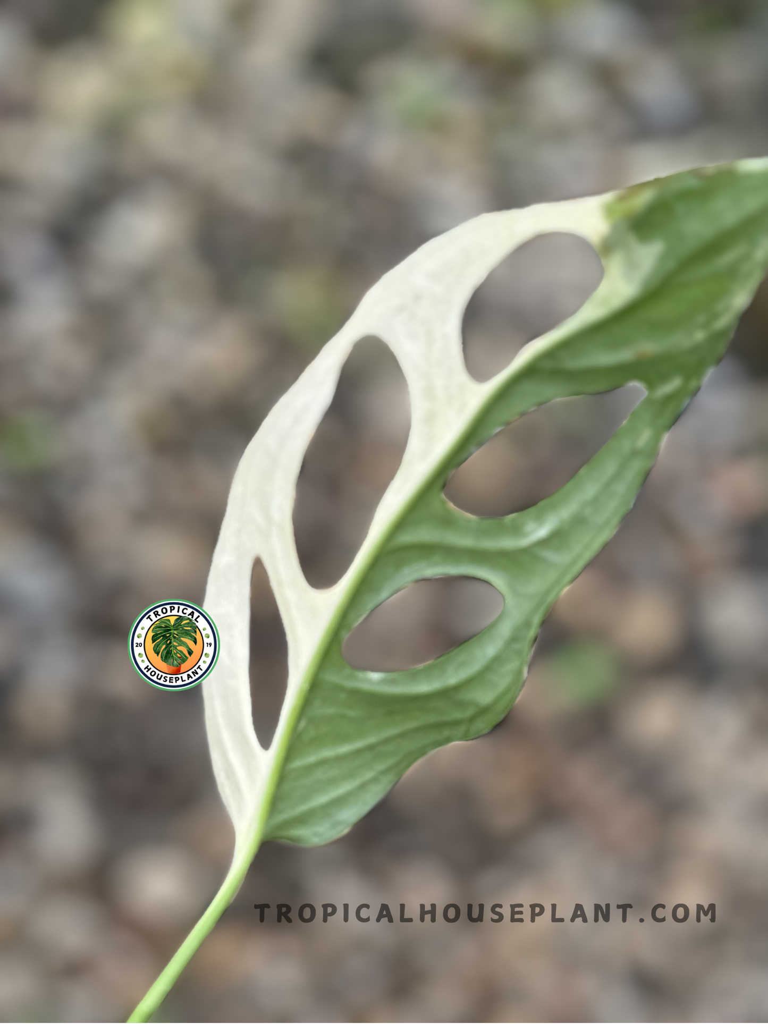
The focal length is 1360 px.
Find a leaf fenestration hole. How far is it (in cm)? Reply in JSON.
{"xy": [350, 462], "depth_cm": 28.2}
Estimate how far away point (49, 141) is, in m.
0.30
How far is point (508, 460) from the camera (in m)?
0.28
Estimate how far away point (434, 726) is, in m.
0.12
